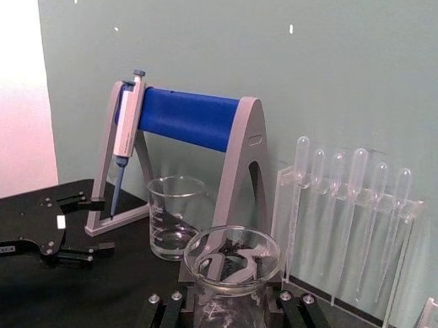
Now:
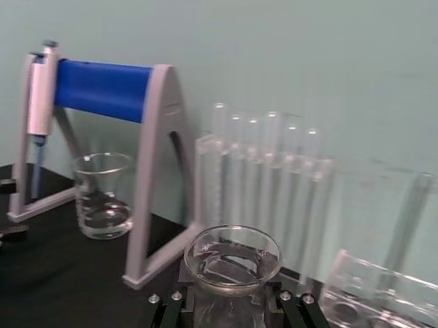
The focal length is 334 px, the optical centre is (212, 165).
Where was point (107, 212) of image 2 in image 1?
[175, 234]
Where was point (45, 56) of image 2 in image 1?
[134, 84]
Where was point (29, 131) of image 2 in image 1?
[113, 152]
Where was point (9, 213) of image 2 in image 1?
[86, 227]
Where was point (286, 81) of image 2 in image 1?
[374, 117]
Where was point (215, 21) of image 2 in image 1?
[301, 56]
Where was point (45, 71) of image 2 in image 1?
[134, 98]
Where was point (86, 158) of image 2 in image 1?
[161, 181]
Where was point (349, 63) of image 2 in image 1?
out of view
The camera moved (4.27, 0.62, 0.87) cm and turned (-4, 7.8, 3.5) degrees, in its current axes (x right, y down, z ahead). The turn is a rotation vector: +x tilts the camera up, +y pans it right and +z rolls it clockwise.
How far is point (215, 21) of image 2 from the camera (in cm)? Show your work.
In image 1: (301, 56)
Lens distortion: small
Corrected for the turn = (301, 56) rotated by (4, -7.8, -3.5) degrees = (248, 29)
Disparity in x = 248 - 215 = 33 px
Pixels from centre = 248 - 212 = 36 px
Depth = (focal length * move right - pixels from centre * move ahead) / disparity = (334 * 4.27 - 36 * 0.87) / 33 = (1426.18 - 31.32) / 33 = 1394.86 / 33 = 42.3 cm
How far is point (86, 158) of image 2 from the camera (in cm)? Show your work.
In image 1: (161, 181)
Lens distortion: small
Corrected for the turn = (161, 181) rotated by (4, -7.8, -3.5) degrees = (114, 162)
Disparity in x = 114 - 86 = 28 px
Pixels from centre = 114 - 212 = -98 px
Depth = (focal length * move right - pixels from centre * move ahead) / disparity = (334 * 4.27 - (-98) * 0.87) / 28 = (1426.18 - (-85.26)) / 28 = 1511.44 / 28 = 54.0 cm
